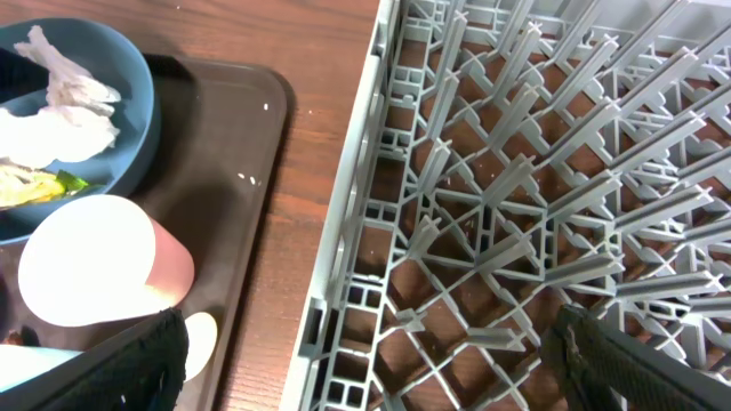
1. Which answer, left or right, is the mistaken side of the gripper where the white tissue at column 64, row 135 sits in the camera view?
right
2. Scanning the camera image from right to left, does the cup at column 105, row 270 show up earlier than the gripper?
no
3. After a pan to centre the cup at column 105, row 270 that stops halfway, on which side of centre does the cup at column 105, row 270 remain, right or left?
left
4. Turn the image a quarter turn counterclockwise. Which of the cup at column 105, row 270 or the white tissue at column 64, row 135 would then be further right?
the cup
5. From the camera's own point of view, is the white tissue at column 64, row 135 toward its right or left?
left
